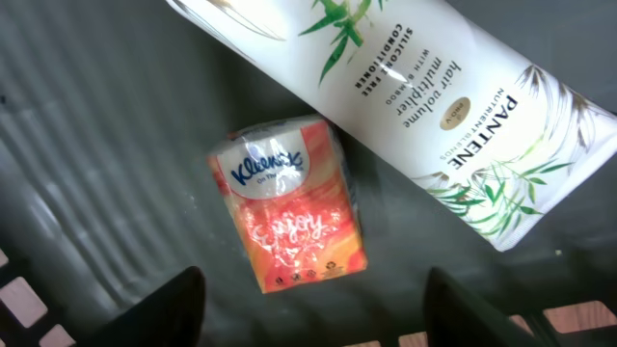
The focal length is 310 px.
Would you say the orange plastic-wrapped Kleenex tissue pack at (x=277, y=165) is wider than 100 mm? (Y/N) N
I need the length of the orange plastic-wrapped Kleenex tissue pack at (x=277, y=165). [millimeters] 76 mm
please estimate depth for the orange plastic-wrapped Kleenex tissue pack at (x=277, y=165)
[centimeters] 12.9 cm
